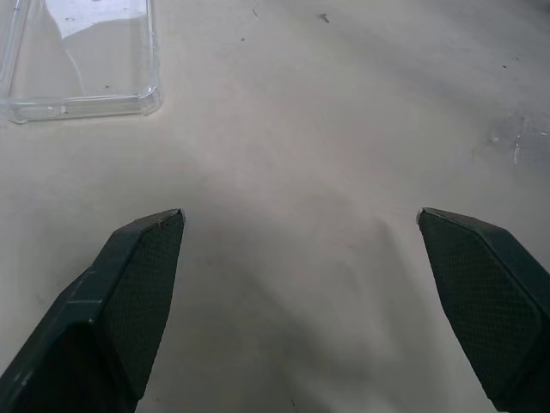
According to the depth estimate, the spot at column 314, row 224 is 123 mm from the camera.
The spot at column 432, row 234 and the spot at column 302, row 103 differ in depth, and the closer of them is the spot at column 432, row 234.
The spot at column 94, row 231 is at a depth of 110 mm.
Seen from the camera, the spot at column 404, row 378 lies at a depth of 100 mm.
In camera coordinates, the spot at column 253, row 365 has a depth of 97 mm.
